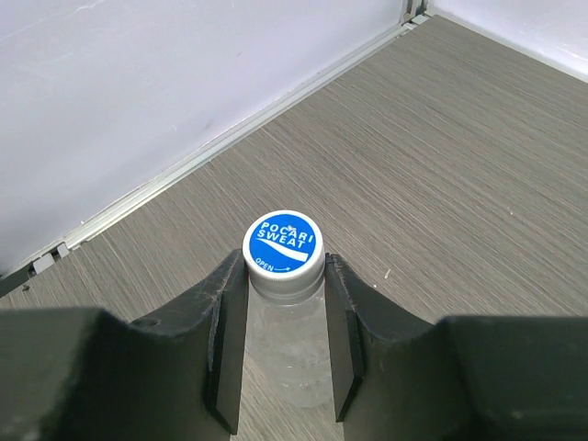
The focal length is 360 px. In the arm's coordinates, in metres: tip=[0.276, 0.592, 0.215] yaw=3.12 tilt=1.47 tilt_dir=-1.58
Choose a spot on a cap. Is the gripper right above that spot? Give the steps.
Cap: pixel (282, 243)
Spot straight below the gripper: (288, 263)
Error right in the picture ≈ 0.001 m
Error up in the picture ≈ -0.006 m (as if seen from straight overhead; perspective puts the point's pixel above the landing spot)
Picture right, in the arm's axes = (cos(yaw), sin(yaw)) = (cos(3.12), sin(3.12)) = (-1.000, 0.022)
Picture up, in the arm's axes = (-sin(yaw), cos(yaw)) = (-0.022, -1.000)
Move = error right × picture right + error up × picture up = 0.001 × (-1.000, 0.022) + (-0.006) × (-0.022, -1.000) = (-0.001, 0.006) m
Target = tip + move = (0.276, 0.592) + (-0.001, 0.006) = (0.275, 0.598) m
Distance to move = √((-0.001)² + 0.006²) = 0.006 m
Lined up (within 0.02 m)? 0.006 < 0.02, so yes
